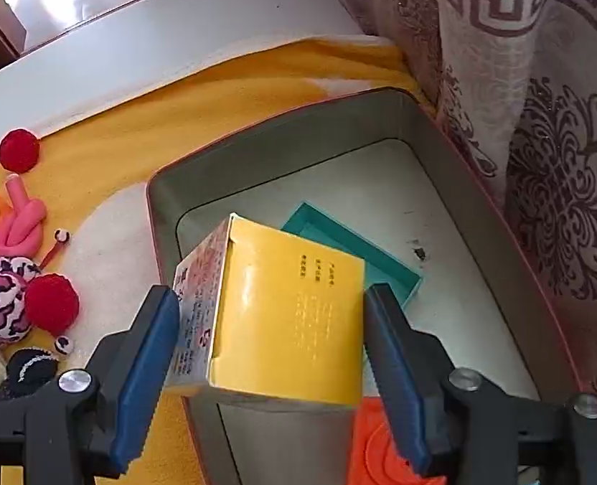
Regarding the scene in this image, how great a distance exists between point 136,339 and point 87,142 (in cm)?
32.3

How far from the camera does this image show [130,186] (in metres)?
0.326

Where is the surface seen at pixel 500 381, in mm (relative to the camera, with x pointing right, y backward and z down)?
(118, -232, 84)

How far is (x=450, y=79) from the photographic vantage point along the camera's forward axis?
19.5 centimetres

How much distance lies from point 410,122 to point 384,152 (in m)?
0.033

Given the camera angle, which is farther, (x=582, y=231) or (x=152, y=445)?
(x=152, y=445)

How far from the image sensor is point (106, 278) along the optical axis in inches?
11.70

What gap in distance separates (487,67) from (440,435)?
132 mm

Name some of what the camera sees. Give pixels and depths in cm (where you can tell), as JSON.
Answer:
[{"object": "container", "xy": [478, 198], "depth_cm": 22.7}, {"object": "orange block", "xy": [385, 466], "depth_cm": 17.9}, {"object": "teal tray", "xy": [349, 245]}]

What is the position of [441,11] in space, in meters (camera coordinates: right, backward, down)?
(0.061, -0.157, -0.093)

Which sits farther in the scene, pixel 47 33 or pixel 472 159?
pixel 47 33

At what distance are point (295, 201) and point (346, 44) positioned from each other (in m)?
0.134

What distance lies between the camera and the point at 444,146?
0.245 m

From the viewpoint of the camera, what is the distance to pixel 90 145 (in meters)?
0.352

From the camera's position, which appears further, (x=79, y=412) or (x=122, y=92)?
(x=122, y=92)

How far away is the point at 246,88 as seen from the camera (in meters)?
0.338

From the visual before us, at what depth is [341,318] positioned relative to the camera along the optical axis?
4.38 inches

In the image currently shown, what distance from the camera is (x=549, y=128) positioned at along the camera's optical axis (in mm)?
196
